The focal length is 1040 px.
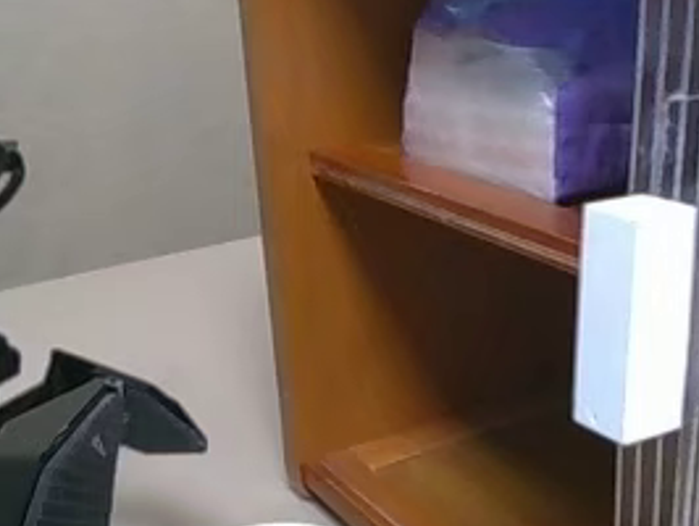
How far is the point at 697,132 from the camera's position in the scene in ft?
0.763

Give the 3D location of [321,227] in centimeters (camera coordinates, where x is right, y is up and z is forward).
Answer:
(-1.1, 1.4, 43.1)

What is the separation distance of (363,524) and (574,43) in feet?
0.673

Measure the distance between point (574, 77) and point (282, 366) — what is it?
0.181 m

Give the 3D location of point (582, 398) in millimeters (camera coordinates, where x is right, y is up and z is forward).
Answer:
(58, -34, 257)

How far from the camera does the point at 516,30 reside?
1.163ft

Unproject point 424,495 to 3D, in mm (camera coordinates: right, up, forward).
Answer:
(31, -98, 430)

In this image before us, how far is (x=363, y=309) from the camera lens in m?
0.448

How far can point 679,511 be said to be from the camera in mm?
260

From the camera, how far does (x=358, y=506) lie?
421 millimetres

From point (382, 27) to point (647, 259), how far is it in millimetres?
216

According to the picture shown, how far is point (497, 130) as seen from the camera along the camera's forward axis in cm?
35.7

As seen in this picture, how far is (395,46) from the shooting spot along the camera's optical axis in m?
0.426

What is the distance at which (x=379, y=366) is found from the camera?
460mm

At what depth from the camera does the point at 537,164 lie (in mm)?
343
